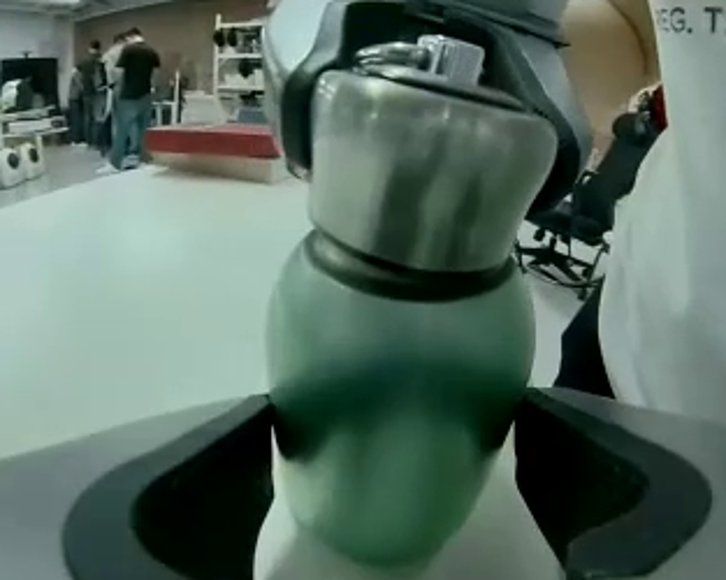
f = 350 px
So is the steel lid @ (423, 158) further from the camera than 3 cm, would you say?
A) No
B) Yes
B
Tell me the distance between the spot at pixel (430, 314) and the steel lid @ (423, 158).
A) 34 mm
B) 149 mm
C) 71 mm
A
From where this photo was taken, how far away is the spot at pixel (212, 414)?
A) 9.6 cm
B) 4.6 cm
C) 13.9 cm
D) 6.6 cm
A
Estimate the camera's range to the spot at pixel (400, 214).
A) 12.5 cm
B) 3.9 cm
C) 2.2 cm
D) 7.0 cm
D
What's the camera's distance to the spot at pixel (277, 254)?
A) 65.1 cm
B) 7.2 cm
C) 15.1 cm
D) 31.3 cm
D
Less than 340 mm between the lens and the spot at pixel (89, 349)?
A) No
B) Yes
B
